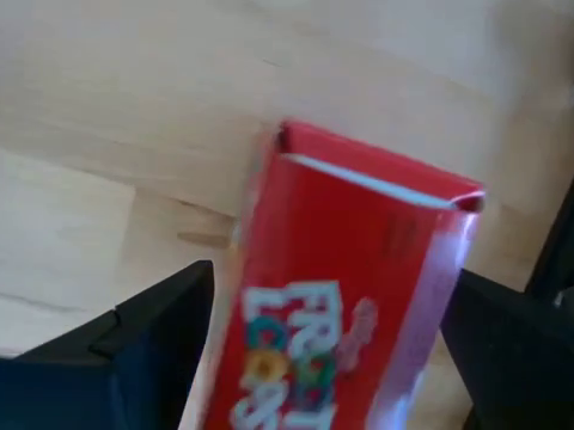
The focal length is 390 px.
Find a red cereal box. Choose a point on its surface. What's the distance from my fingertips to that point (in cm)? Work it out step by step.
Where the fingertips would meet: pixel (327, 278), depth ≈ 10.9 cm
Red cereal box: pixel (359, 227), depth ≈ 6.3 cm
Forward = object depth - fingertip depth = 6.3 - 10.9 = -4.6 cm
Right of the fingertips ≈ 0.1 cm
Down from the fingertips ≈ -1.6 cm
Straight-line distance = √(forward² + right² + down²) = √((-4.6)² + 0.1² + (-1.6)²) = 4.9 cm
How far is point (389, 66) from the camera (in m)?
0.181
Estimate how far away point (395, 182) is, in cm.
6.4
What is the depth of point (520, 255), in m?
0.207
